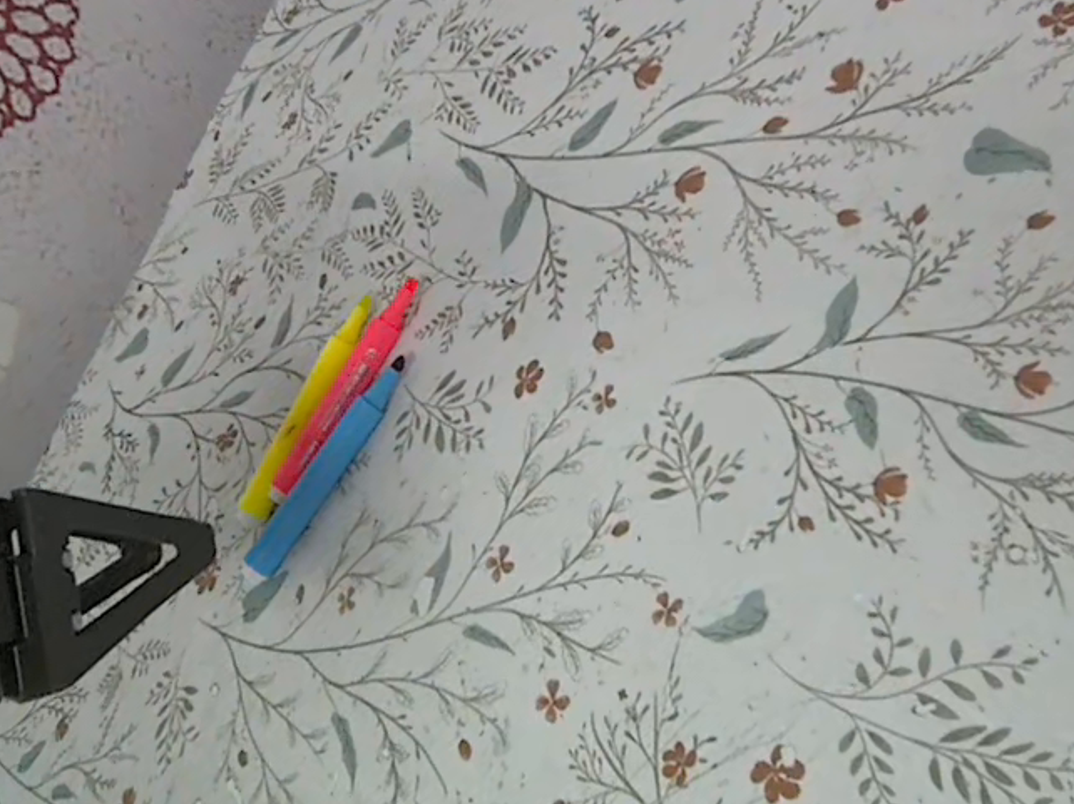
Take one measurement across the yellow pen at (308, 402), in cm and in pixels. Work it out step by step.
True size ≈ 11.7 cm
Edge pixels: (251, 518), (361, 298)
Apparent size = sqrt((361 - 251)^2 + (518 - 298)^2) = 246 px
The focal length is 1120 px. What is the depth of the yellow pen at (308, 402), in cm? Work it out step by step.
Depth = focal length * true size / apparent size = 1120 * 11.7 / 246 = 53.3 cm
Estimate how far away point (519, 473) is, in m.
0.47
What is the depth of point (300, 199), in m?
0.68
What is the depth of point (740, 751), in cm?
36.0
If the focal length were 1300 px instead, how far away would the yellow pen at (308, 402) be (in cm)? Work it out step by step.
Depth = focal length * true size / apparent size = 1300 * 11.7 / 246 = 61.8 cm
